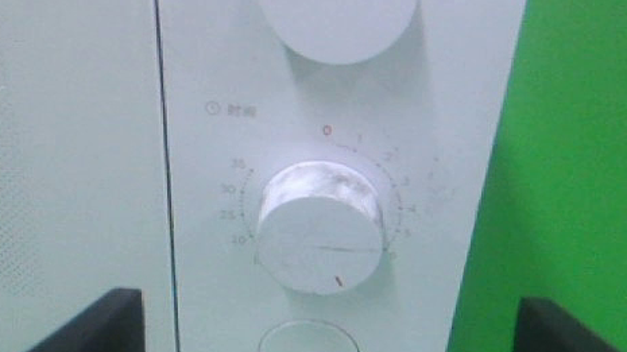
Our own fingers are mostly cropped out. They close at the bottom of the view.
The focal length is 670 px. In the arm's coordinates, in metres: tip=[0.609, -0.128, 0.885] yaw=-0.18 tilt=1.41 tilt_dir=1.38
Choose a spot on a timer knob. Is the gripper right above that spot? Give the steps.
Timer knob: at (322, 227)
Where the gripper would land: below the picture
Offset right in the picture ≈ -0.001 m
Offset up in the picture ≈ 0.065 m
Picture right, in the arm's axes = (cos(yaw), sin(yaw)) = (cos(-0.18), sin(-0.18)) = (0.984, -0.179)
Picture up, in the arm's axes = (-sin(yaw), cos(yaw)) = (0.179, 0.984)
Move = offset right × picture right + offset up × picture up = -0.001 × (0.984, -0.179) + 0.065 × (0.179, 0.984) = (0.011, 0.064) m
New position = tip + move = (0.609, -0.128) + (0.011, 0.064) = (0.620, -0.064) m
Length of the move = √(0.011² + 0.064²) = 0.065 m
Lined up (within 0.02 m)? 0.065 ≥ 0.02, so no
